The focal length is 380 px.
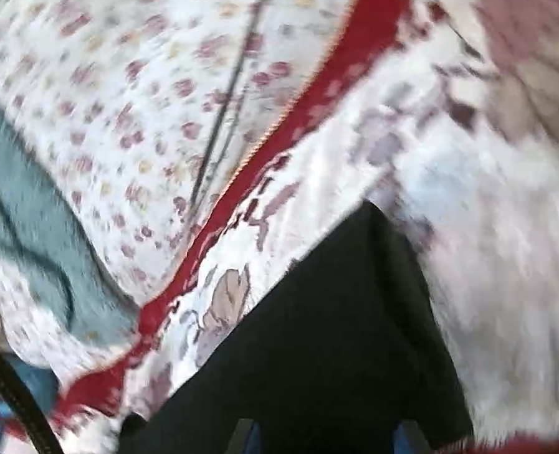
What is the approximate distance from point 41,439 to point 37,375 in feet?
4.700

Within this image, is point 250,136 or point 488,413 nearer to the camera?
point 488,413

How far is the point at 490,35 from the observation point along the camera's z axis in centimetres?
19.1

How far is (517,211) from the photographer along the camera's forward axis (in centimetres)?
14.9

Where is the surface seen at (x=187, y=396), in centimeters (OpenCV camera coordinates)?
(-7.8, 13.2, 28.2)

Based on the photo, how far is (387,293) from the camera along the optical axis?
0.165 meters

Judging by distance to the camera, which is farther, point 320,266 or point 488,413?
point 320,266

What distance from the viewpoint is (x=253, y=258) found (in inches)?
12.75

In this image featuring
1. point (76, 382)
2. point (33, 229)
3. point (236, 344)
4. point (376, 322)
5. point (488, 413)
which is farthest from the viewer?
point (76, 382)

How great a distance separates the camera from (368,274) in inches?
6.82

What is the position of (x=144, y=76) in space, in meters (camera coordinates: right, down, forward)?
(-0.191, -0.224, 0.497)

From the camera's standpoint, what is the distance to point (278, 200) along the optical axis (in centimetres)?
33.7

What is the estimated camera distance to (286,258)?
0.275 metres

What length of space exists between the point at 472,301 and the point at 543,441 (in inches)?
2.68

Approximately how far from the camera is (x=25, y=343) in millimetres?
954

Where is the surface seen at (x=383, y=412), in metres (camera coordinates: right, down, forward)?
(0.046, 0.081, 0.151)

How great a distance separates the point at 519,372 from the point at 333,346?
88 mm

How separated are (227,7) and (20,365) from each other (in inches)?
52.21

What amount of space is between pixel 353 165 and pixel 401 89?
0.069 meters

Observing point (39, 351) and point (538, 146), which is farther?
point (39, 351)

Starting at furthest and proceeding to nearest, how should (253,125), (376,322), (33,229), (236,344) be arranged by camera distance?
(33,229) > (253,125) > (236,344) > (376,322)

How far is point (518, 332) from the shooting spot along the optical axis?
0.127 metres

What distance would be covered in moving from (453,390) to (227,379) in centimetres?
15.1
